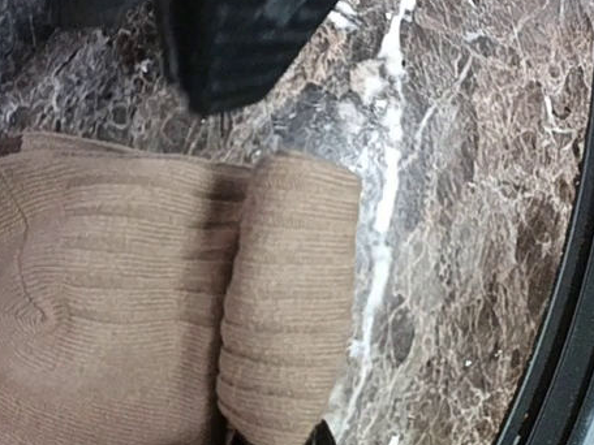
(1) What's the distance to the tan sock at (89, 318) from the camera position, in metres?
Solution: The camera is 0.080 m from the tan sock at (89, 318).
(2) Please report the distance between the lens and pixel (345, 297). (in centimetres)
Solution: Around 8.8 cm.
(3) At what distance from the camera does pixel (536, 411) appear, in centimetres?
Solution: It's about 14.0 cm away.
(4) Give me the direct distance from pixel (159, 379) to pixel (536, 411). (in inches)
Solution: Roughly 5.3 in in a straight line.
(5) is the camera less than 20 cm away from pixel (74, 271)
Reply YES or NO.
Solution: YES
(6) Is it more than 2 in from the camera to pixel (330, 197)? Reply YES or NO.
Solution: YES
